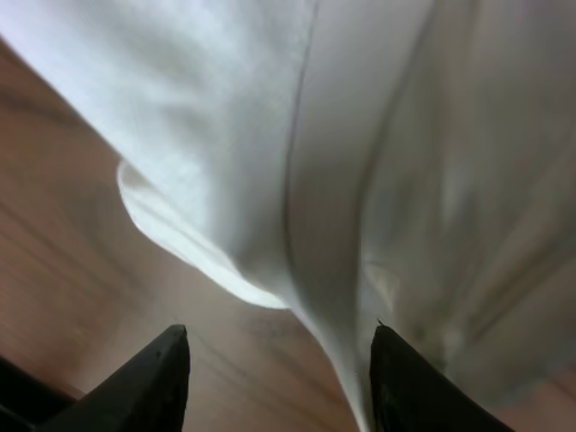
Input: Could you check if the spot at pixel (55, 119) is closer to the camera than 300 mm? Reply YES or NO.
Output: YES.
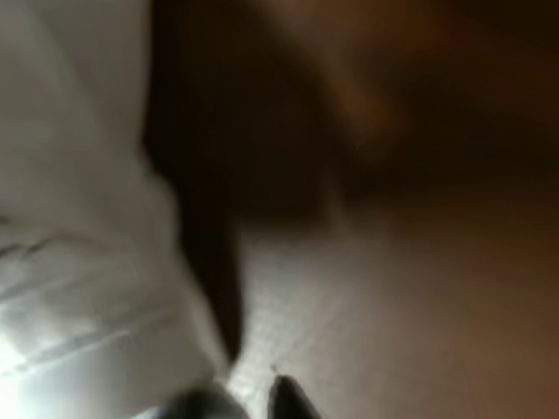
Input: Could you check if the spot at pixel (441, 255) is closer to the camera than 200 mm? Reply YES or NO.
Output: YES.
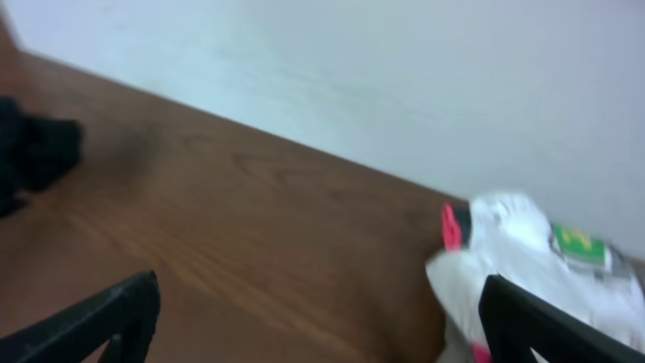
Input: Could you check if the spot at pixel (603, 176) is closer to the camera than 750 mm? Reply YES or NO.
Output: YES.
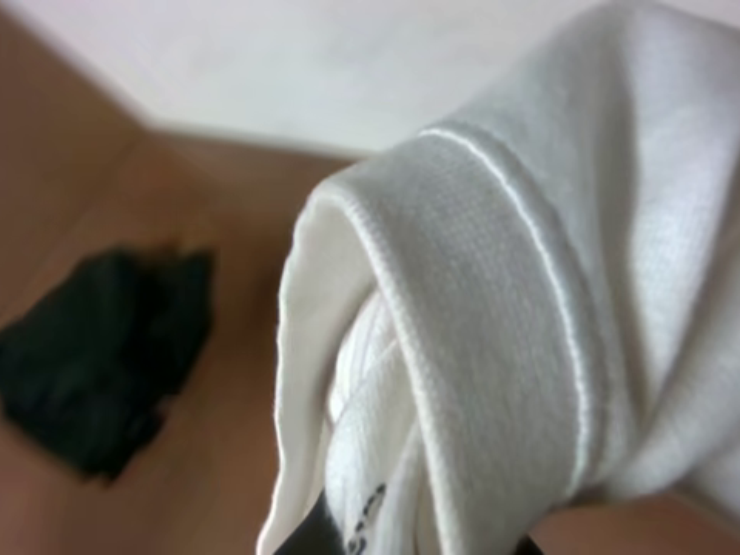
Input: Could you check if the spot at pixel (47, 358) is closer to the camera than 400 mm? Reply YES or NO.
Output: NO.
